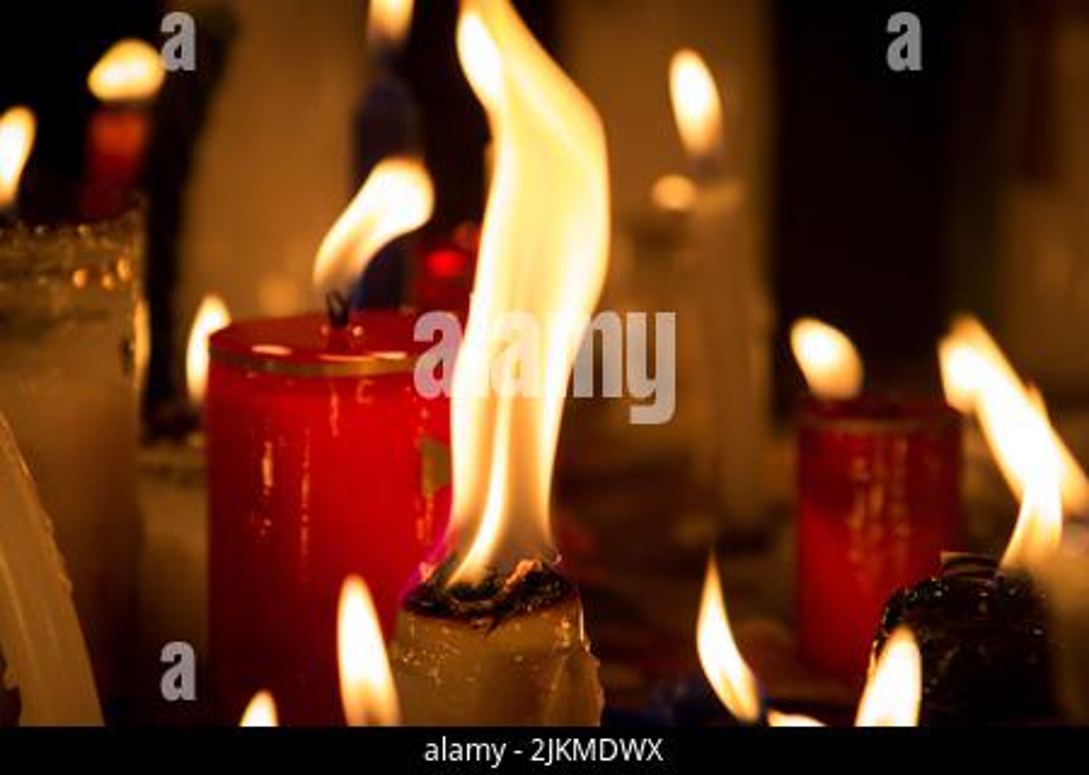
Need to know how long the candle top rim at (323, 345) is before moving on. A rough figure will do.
I'd put the candle top rim at (323, 345) at 62 millimetres.
